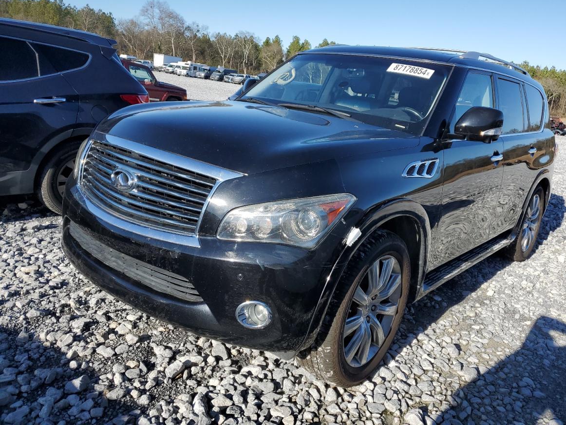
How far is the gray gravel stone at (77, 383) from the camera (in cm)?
239.6
